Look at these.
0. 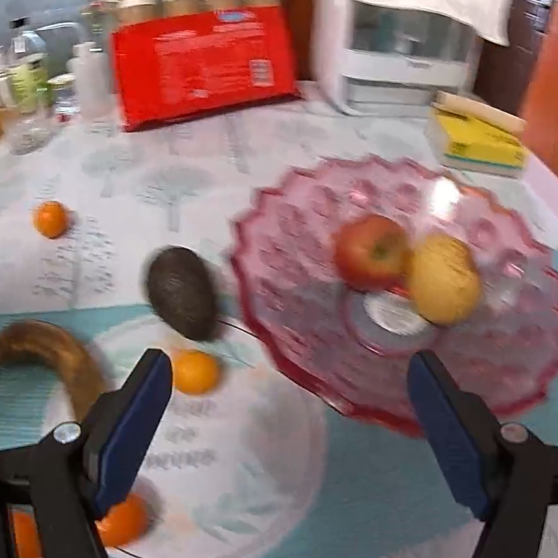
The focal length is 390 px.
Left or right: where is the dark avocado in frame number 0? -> left
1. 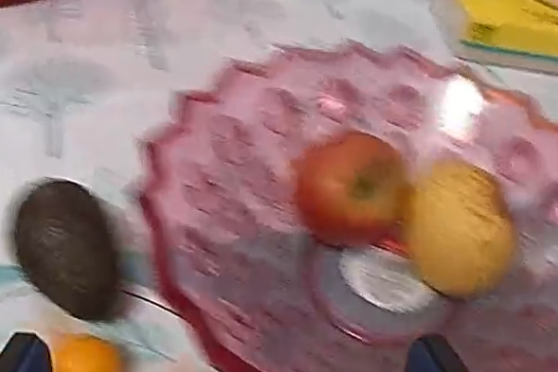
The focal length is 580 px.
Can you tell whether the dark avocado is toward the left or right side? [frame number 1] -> left
